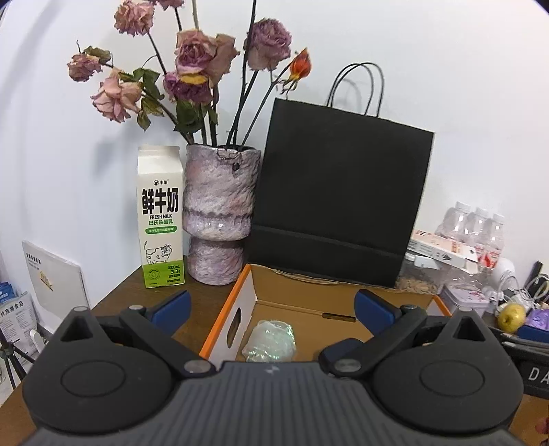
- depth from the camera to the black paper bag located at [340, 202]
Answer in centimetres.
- 37.3cm
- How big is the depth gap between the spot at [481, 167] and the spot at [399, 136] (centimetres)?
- 8.7cm
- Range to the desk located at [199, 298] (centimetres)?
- 40.2cm
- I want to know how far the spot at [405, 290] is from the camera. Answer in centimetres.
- 39.7cm
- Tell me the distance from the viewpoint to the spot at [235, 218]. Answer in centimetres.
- 40.4cm
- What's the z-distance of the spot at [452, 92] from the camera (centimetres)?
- 37.4cm
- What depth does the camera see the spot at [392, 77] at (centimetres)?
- 39.1cm
